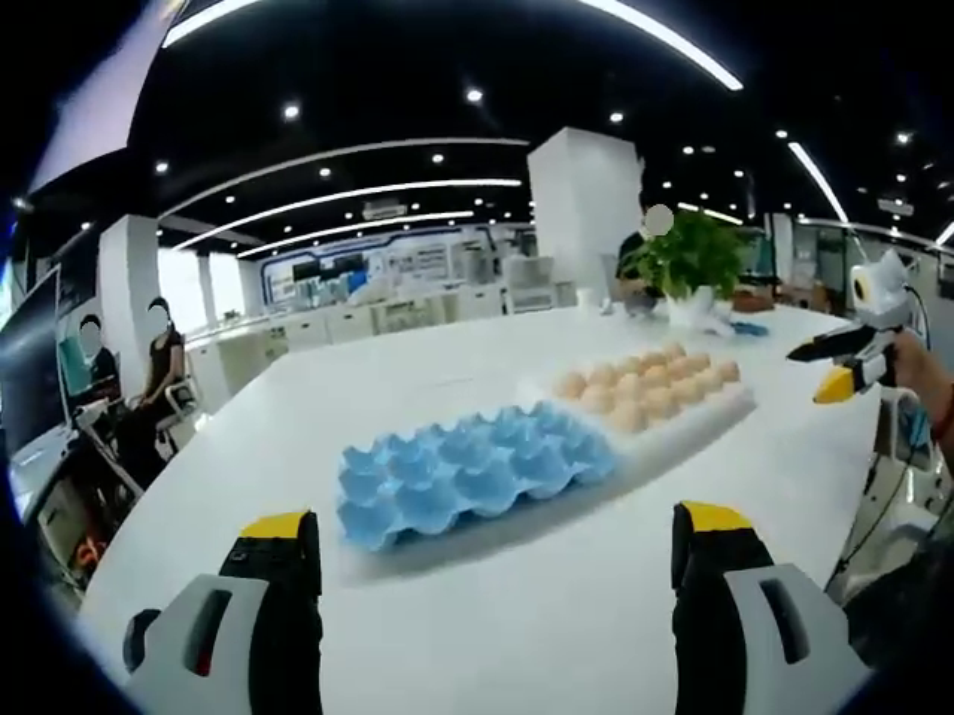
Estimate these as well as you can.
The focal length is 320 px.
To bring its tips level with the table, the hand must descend 106 mm.
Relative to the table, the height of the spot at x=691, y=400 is 36 mm.
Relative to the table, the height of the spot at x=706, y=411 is 26 mm.
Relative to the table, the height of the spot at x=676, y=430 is 26 mm.
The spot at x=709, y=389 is 36 mm above the table.
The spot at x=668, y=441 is 18 mm above the table.
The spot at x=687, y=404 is 33 mm above the table.
